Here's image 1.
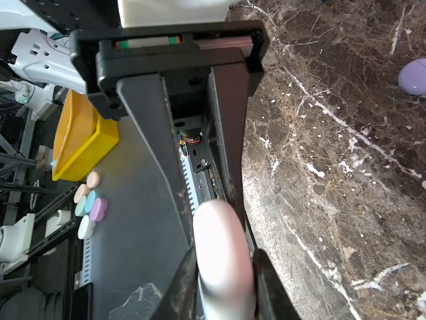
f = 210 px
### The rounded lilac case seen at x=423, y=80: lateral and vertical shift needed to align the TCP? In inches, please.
right by 10.9in, up by 1.2in

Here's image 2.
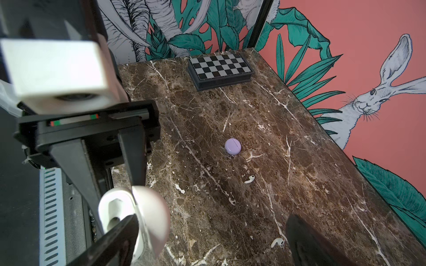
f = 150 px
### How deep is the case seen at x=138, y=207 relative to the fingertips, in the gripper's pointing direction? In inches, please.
0.3in

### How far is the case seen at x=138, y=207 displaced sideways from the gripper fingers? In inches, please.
left by 1.8in

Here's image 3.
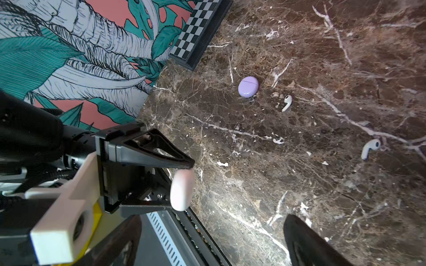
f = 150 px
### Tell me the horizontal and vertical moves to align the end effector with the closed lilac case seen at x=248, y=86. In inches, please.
right by 3.7in, up by 1.1in

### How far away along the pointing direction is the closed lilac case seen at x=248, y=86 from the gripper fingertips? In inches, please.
12.2in

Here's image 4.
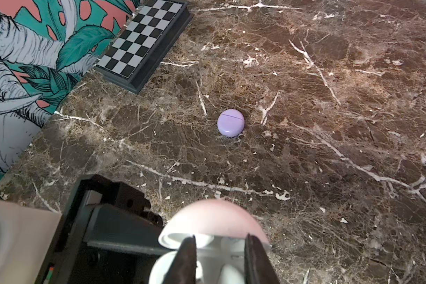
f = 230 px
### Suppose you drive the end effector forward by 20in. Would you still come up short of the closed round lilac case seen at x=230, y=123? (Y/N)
N

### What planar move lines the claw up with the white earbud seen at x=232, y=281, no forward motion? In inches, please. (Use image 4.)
right by 0.3in, down by 0.5in

